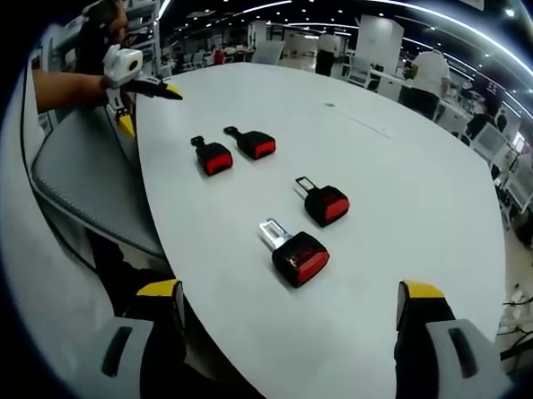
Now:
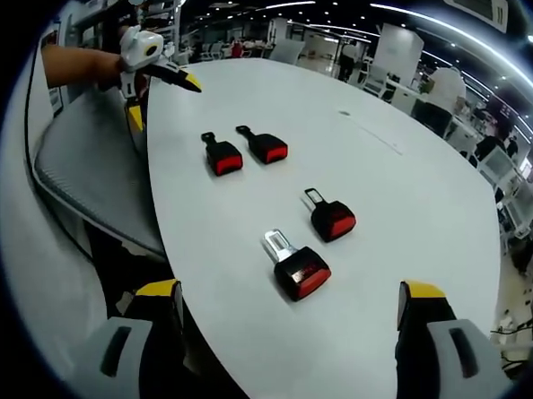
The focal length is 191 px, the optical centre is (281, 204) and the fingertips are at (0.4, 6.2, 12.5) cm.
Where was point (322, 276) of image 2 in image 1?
[321, 259]
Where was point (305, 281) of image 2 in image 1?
[304, 265]
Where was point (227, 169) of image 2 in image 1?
[218, 168]
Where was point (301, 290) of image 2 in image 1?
[301, 275]
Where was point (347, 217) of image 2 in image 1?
[340, 200]
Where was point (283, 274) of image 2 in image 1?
[281, 261]
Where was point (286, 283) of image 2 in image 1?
[285, 270]
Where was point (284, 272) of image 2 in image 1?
[282, 258]
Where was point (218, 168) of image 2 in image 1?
[209, 167]
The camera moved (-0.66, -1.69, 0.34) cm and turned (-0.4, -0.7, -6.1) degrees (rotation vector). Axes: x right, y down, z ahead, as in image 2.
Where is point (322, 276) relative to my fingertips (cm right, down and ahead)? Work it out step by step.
In image 1: (321, 259)
Lens distortion: too large to triangulate
Depth ≈ 19.5 cm
Right of the camera ≈ 4.5 cm
Down from the camera ≈ 7.9 cm
From the fingertips = (right, down, depth) - fingertips = (4.5, 7.9, 19.5) - (0.4, 6.2, 12.5) = (4.1, 1.7, 7.0) cm
Between the fingers? no
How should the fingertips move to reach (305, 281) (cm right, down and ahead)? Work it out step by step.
In image 1: (304, 265)
Lens distortion: too large to triangulate
Depth ≈ 18.5 cm
Right of the camera ≈ 2.4 cm
Down from the camera ≈ 8.0 cm
From the fingertips = (right, down, depth) - fingertips = (2.4, 8.0, 18.5) - (0.4, 6.2, 12.5) = (2.0, 1.8, 6.0) cm
Between the fingers? no
